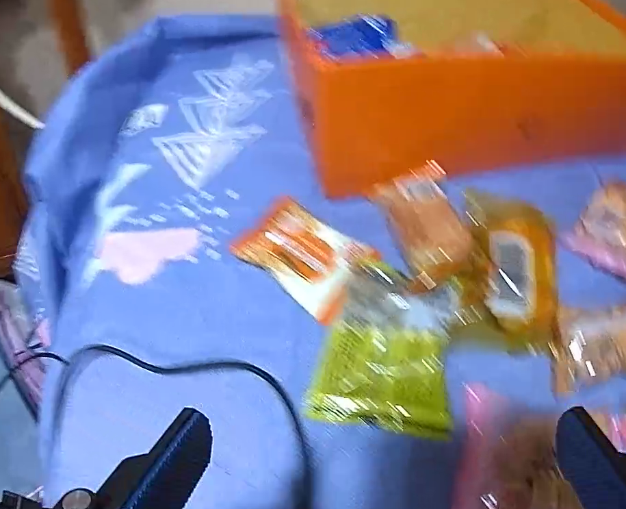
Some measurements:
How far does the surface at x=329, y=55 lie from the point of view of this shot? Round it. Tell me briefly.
Maybe 36 cm.

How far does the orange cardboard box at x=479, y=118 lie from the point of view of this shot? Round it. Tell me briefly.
Maybe 27 cm.

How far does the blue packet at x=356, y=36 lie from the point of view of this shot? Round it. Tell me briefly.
Maybe 37 cm.

